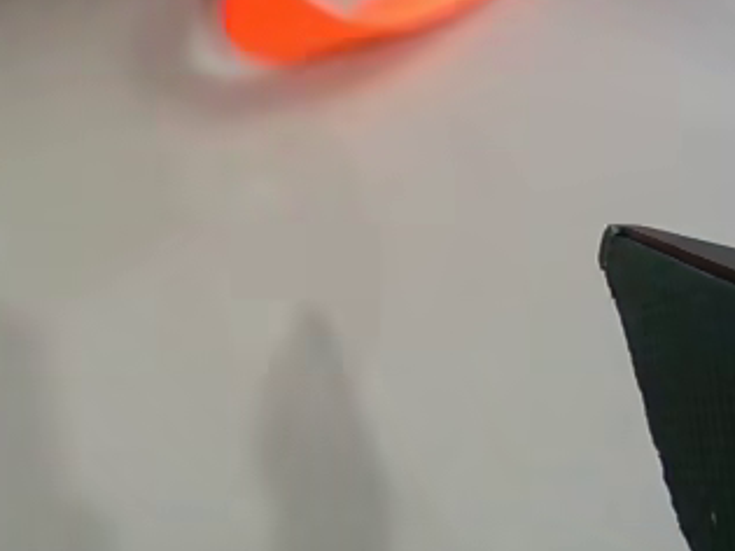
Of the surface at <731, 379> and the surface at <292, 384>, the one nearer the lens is the surface at <731, 379>.
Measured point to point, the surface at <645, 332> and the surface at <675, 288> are 0.8 cm apart.
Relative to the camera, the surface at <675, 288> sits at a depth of 9.6 cm.
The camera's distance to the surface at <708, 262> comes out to 9.1 cm.
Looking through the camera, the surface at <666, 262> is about 9.8 cm away.
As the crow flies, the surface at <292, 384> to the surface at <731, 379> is 11.9 cm.
